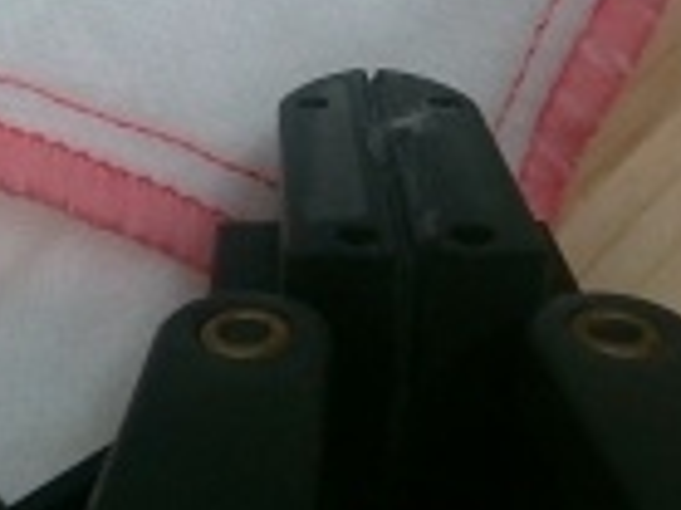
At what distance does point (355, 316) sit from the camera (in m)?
0.08

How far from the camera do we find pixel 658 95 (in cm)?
12.1

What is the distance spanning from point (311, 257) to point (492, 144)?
0.069ft

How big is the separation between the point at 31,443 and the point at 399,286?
1.83 inches

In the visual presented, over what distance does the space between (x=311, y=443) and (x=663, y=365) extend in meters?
0.02

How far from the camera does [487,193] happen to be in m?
0.08

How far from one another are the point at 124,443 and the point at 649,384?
0.106ft

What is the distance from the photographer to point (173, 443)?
63 millimetres

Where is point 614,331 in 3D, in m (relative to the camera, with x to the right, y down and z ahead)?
(0.019, 0.005, 0.075)

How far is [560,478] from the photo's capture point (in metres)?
0.07

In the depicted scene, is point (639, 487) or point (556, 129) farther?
point (556, 129)

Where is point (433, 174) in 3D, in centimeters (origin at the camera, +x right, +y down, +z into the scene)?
(0.7, -0.7, 8.5)

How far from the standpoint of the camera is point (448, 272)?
0.249ft

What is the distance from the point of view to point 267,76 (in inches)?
4.09

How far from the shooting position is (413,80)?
0.10 metres

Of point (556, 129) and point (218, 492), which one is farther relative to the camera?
point (556, 129)

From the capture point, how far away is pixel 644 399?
0.222ft

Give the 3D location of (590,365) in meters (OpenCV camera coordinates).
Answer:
(0.016, 0.007, 0.070)

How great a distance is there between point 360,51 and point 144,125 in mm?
26
